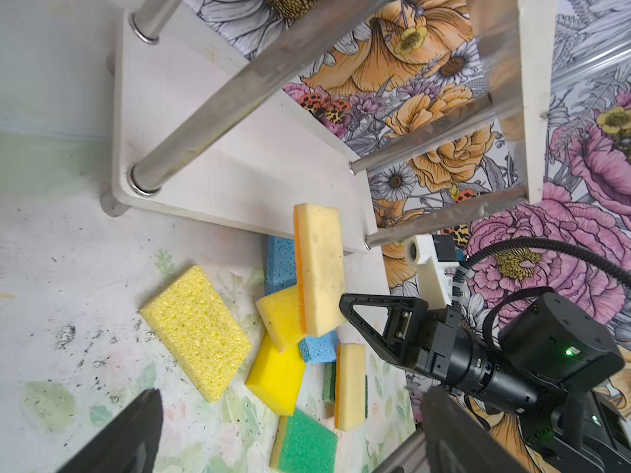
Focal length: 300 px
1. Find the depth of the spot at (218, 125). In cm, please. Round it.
It's roughly 19 centimeters from the lens.
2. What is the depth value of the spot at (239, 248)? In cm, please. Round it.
That's 42 centimeters.
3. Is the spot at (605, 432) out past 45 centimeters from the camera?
no
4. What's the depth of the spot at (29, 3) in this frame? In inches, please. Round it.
That's 11 inches.
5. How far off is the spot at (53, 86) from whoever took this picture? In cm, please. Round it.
Its depth is about 27 centimeters.
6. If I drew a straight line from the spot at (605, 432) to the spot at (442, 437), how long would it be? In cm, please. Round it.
Around 33 centimeters.
